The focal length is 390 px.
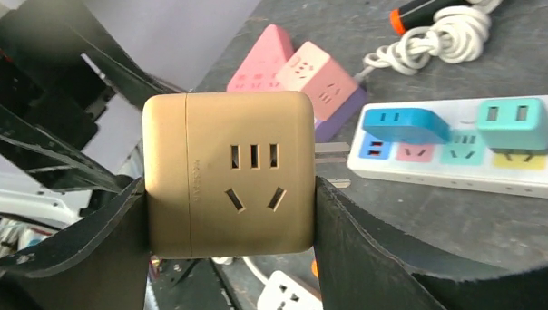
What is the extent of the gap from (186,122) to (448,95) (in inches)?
14.27

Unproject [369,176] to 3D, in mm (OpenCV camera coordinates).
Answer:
(99, 22, 423)

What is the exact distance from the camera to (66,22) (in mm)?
245

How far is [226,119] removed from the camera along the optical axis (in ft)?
0.415

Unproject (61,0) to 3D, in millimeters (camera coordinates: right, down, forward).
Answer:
(-141, -102, 242)

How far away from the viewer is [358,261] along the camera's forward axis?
0.289 ft

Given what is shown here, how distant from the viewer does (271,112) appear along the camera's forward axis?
128 millimetres

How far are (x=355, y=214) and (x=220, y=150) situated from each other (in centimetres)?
4.7

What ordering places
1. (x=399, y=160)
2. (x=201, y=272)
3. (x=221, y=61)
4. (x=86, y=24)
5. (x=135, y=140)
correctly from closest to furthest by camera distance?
(x=86, y=24), (x=399, y=160), (x=201, y=272), (x=221, y=61), (x=135, y=140)

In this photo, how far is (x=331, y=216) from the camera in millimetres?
112

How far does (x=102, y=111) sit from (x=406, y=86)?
329 millimetres

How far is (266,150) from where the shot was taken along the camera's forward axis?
0.420 ft

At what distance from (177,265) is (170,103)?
498 mm

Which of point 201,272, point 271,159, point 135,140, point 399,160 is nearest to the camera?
point 271,159

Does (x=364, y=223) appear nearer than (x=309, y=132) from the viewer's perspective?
Yes

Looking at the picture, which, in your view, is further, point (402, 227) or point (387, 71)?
point (387, 71)

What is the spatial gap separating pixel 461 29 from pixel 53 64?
0.369 m

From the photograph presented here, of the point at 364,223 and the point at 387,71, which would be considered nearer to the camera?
the point at 364,223

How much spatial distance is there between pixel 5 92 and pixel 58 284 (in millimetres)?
236

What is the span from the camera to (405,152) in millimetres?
388

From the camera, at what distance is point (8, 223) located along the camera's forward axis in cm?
126.2

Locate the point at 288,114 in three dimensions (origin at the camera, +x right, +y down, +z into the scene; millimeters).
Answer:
(5, -13, 128)

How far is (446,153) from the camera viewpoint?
36.0 centimetres
